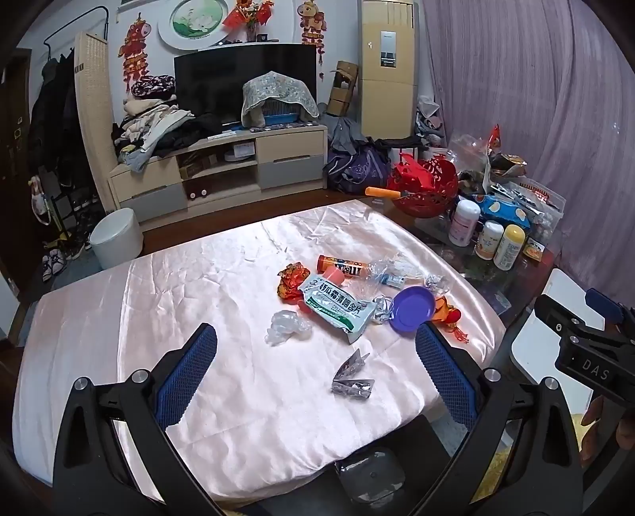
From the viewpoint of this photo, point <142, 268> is 45.9 centimetres away.
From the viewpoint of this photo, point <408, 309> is 35.7 centimetres away.
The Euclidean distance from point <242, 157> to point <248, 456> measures 157.0 centimetres.
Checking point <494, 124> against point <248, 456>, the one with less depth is point <248, 456>.
